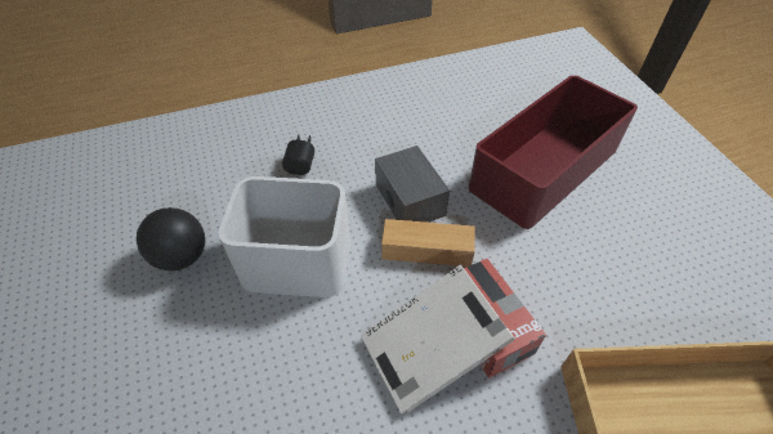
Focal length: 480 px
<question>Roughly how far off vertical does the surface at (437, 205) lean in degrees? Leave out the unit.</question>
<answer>0</answer>
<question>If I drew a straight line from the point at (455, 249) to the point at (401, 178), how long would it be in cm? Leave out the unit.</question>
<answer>9</answer>
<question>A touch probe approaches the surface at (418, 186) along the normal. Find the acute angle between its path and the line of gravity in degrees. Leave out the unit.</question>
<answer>0</answer>
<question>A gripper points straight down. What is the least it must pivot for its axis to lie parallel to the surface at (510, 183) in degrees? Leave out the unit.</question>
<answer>0</answer>
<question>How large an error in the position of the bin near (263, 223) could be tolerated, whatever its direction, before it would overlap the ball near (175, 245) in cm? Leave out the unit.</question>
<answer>3</answer>
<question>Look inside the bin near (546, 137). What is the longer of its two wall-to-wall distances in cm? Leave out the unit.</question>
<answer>16</answer>
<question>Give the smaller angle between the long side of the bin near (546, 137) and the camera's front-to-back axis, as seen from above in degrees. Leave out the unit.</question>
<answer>46</answer>
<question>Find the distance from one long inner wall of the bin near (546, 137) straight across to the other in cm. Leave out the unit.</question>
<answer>7</answer>
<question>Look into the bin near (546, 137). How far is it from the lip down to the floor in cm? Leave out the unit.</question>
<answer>5</answer>
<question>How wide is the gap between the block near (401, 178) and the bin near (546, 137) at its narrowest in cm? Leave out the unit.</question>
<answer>4</answer>
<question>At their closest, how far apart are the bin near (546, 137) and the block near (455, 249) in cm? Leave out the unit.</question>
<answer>5</answer>
